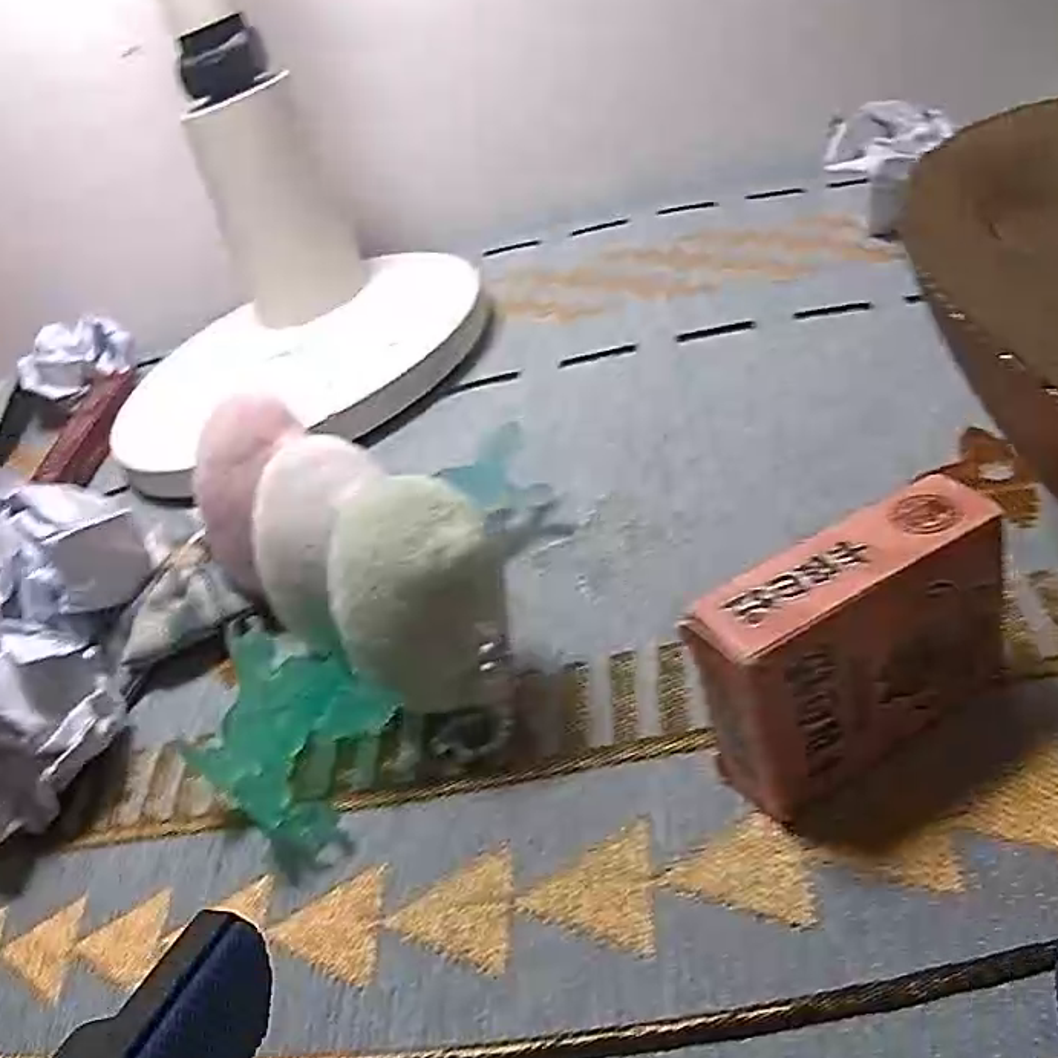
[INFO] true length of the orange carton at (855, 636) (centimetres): 6
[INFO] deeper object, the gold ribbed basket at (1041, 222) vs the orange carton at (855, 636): gold ribbed basket
